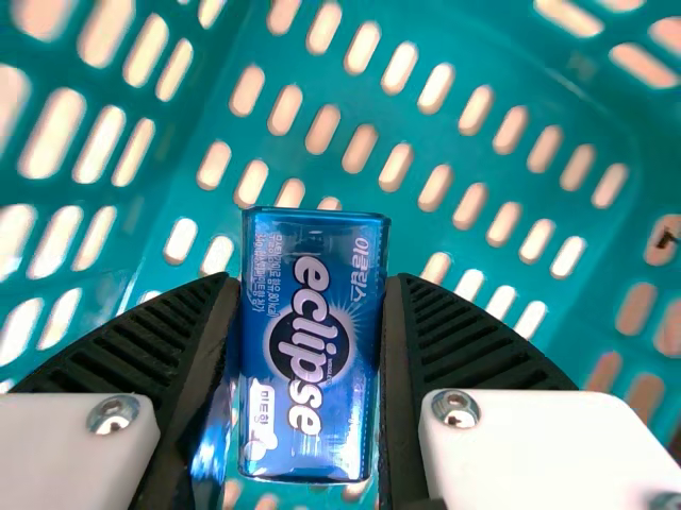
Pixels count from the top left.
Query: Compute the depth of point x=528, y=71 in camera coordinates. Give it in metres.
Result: 0.175 meters
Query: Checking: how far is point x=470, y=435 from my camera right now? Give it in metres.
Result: 0.061 meters
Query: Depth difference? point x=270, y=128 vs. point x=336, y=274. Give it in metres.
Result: 0.067 meters
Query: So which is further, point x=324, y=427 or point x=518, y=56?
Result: point x=518, y=56
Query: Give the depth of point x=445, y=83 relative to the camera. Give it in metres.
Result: 0.176 meters
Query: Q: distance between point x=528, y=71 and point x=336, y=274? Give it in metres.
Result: 0.133 meters
